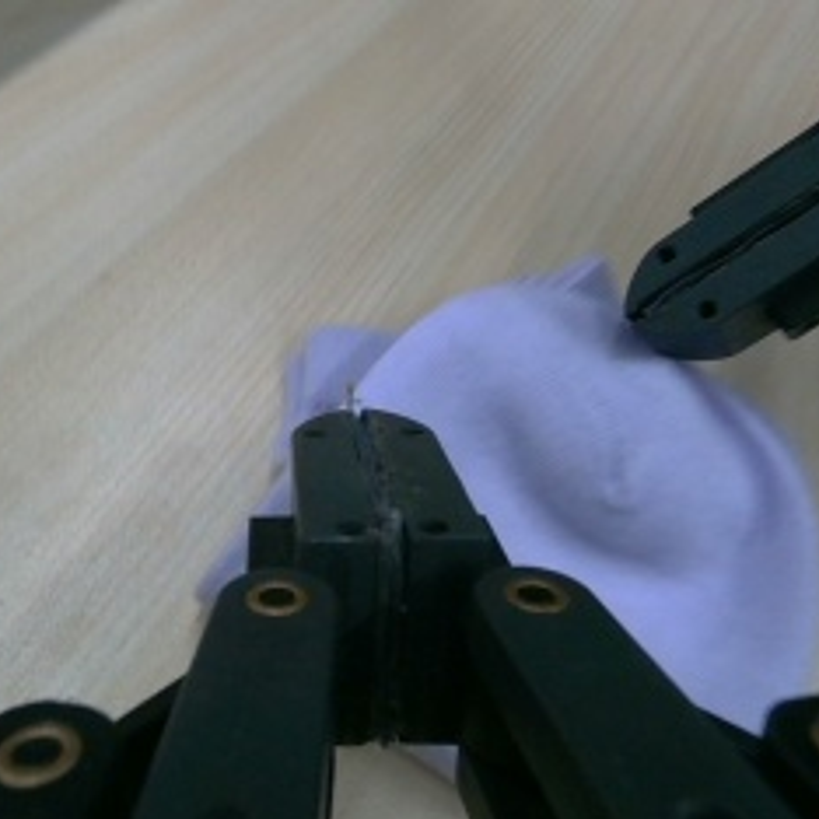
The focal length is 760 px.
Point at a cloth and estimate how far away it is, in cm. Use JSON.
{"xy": [628, 474], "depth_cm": 11.4}
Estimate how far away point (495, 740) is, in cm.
6.8
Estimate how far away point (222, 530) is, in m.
0.13
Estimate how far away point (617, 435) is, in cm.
11.5
